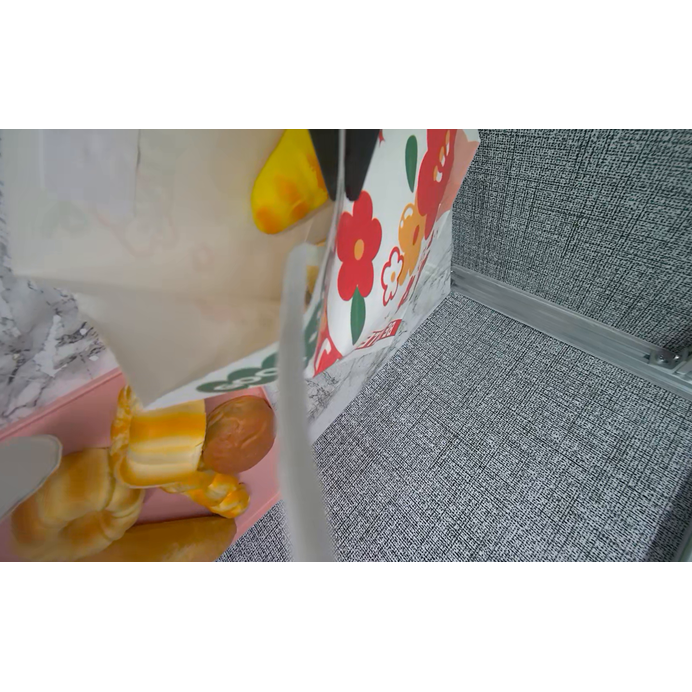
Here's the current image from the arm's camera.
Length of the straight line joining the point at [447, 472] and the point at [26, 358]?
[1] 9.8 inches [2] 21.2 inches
2
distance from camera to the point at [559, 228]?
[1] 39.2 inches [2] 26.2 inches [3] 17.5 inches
3
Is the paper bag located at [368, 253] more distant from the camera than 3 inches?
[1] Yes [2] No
1
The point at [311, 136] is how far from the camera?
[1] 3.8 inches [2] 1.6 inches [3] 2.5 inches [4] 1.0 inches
3
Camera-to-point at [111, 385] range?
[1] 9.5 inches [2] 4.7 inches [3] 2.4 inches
1
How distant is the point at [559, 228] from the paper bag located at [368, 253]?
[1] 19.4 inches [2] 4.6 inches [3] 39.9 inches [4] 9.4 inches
1
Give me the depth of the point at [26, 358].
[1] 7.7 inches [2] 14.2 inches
1
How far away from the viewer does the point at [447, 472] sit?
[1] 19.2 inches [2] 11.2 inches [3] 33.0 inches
1
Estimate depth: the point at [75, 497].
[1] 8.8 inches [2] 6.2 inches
1
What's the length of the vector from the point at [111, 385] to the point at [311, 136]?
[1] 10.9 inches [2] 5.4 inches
1
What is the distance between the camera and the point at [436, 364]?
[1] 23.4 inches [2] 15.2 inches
1
